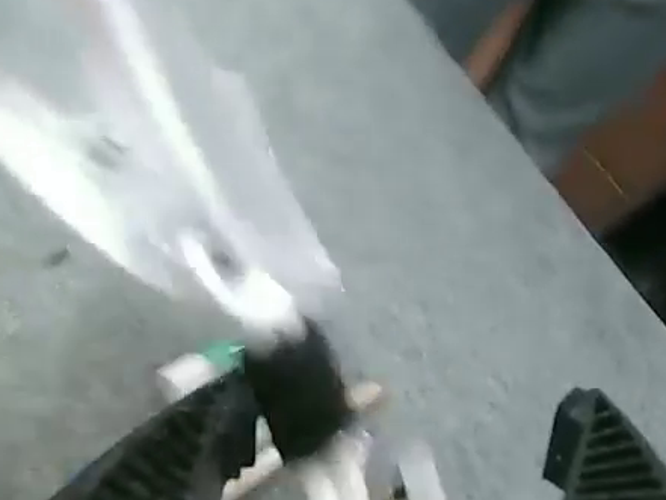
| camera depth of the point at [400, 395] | 0.380 m |
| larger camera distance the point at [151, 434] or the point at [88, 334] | the point at [88, 334] |
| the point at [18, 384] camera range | 0.297 m |
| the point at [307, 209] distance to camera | 0.419 m |
